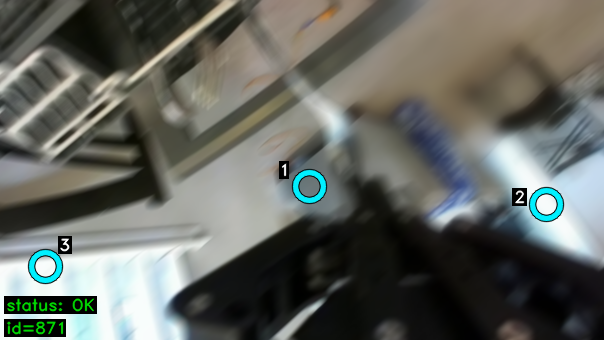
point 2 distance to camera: 3.89 metres
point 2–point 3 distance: 4.55 metres
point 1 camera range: 2.44 metres
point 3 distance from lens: 0.69 metres
